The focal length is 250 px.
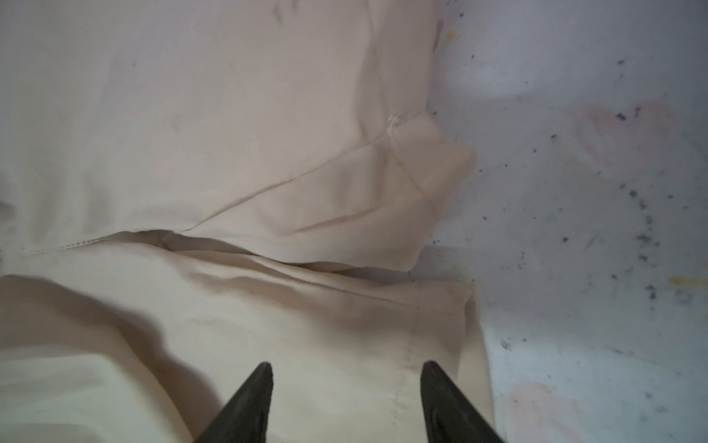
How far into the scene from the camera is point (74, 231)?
0.547 feet

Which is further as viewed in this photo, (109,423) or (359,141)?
(109,423)

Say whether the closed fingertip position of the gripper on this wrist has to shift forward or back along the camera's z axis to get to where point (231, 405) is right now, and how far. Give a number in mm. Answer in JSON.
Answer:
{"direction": "back", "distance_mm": 23}

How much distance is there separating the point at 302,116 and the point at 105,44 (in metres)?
0.148

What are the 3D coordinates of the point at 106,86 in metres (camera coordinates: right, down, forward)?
(-0.148, -0.085, 0.152)

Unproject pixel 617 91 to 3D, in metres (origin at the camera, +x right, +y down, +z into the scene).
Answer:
(0.117, -0.058, 0.108)

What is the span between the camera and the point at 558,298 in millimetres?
117

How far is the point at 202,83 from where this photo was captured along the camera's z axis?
0.415ft

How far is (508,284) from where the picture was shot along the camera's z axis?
0.403ft

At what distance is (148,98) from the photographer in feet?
0.457

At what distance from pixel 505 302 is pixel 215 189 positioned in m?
0.155

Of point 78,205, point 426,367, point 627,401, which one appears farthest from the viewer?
point 78,205

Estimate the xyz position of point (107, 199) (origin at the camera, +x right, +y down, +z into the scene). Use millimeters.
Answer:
(-152, -21, 157)

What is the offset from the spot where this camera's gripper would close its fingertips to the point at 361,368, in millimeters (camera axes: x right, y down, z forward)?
(8, 13, 32)

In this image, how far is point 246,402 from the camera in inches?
2.82

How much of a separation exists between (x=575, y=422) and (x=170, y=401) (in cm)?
23.3

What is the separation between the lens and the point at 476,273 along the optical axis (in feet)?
0.416

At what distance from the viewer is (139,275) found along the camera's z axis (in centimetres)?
15.6

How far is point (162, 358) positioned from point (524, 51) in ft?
0.883

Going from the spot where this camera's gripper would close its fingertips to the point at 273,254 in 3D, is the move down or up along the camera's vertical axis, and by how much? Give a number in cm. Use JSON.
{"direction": "up", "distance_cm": 4.0}

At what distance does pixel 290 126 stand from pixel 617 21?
0.484 feet

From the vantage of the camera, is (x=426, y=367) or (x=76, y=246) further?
(x=76, y=246)

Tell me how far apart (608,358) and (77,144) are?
0.319m

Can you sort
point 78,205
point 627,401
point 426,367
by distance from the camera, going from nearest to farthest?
point 426,367 → point 627,401 → point 78,205

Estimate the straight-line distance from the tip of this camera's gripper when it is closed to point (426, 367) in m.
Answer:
0.031

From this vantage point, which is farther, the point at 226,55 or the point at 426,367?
the point at 226,55

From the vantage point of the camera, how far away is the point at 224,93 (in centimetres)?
12.2
